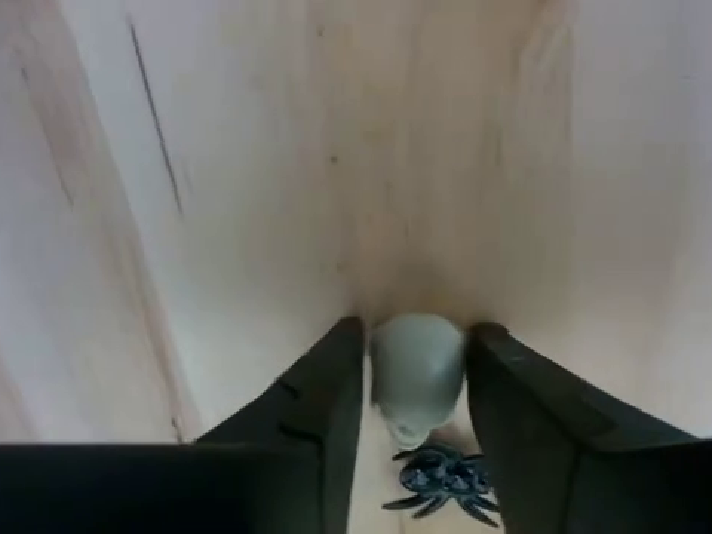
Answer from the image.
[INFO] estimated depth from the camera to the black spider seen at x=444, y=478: 10.4 cm
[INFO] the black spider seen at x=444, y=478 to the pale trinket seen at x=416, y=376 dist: 3.0 cm
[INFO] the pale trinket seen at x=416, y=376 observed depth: 9.0 cm
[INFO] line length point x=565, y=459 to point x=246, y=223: 6.3 cm
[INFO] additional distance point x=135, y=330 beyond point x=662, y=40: 2.7 cm
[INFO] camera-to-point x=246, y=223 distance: 8.7 cm
